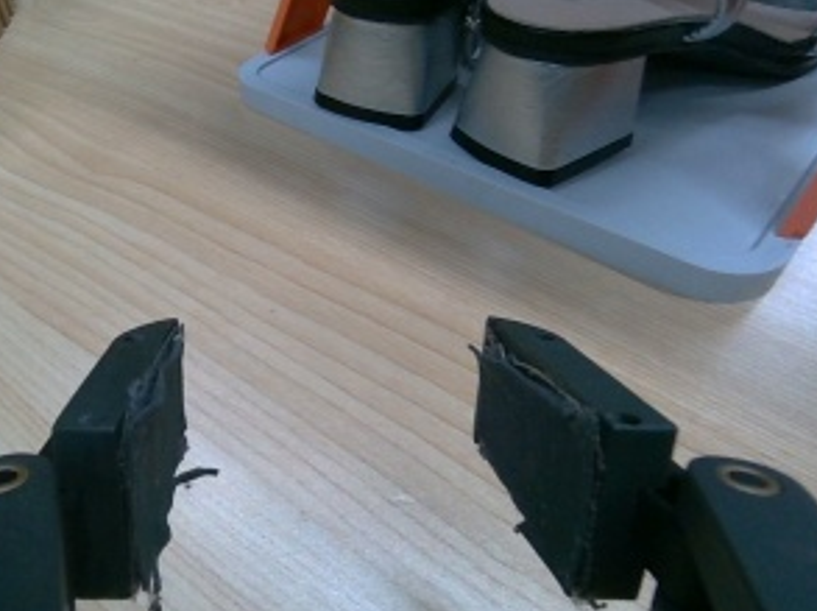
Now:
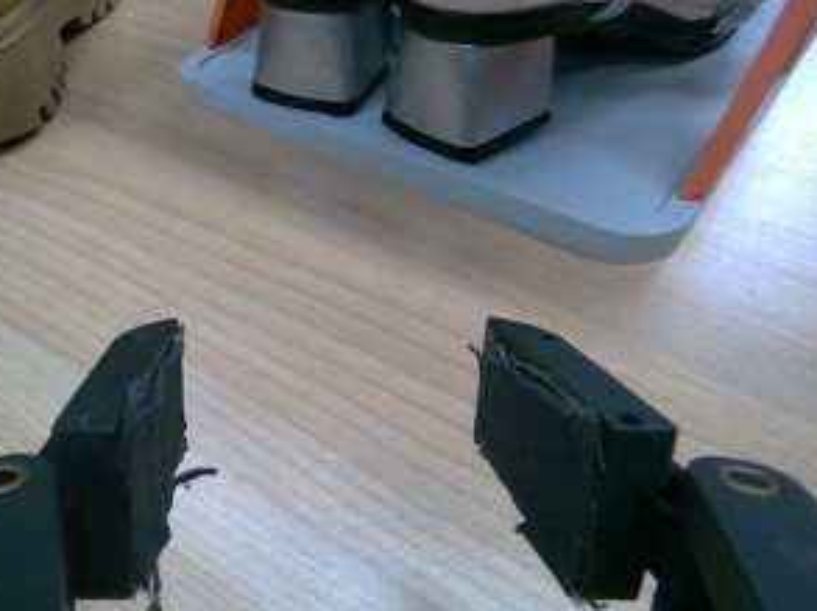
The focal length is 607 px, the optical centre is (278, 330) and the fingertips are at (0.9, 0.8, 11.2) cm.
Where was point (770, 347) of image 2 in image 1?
out of view
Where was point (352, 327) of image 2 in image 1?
[419, 356]
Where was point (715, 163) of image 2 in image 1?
out of view
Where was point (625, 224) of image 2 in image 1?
[715, 261]
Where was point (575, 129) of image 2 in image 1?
[659, 154]
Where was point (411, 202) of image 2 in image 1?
[480, 224]
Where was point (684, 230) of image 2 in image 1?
[781, 269]
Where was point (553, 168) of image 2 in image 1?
[635, 196]
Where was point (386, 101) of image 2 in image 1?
[457, 117]
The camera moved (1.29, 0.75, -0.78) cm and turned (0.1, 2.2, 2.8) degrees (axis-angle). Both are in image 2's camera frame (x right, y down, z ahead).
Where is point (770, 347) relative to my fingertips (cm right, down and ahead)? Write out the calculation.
In image 1: out of view, so can't triangulate
Depth ≈ 17.5 cm
Right of the camera ≈ 14.4 cm
Down from the camera ≈ 0.5 cm
Offset = (right, down, depth) - fingertips = (14.4, 0.5, 17.5) - (0.9, 0.8, 11.2) = (13.5, -0.3, 6.3) cm
Would the fingertips close on that exact spot? no
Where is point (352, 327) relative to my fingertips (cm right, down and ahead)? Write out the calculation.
In image 1: (419, 356)
Lens distortion: small
With the camera's turn undone = (419, 356) rotated by (-0.1, -2.2, -2.8) degrees = (396, 351)
Disparity in x = 396 - 352 = 44 px
Pixels from centre = 396 - 278 = 118 px
Depth = (focal length · move right - pixels from centre · move ahead) / disparity = (607 · 1.29 - 118 · (-0.78)) / 44 = (783.03 - (-92.04)) / 44 = 875.07 / 44 = 19.9 cm
Right of the camera = (x - centre x) · depth / focal length = (352 - 278) · 19.9 / 607 = 2.4 cm
Down from the camera = (y - centre y) · depth / focal length = (327 - 330) · 19.9 / 607 = -0.1 cm
Offset = (right, down, depth) - fingertips = (2.4, -0.1, 19.9) - (0.9, 0.8, 11.2) = (1.5, -0.9, 8.7) cm
Would the fingertips close on that exact spot? no
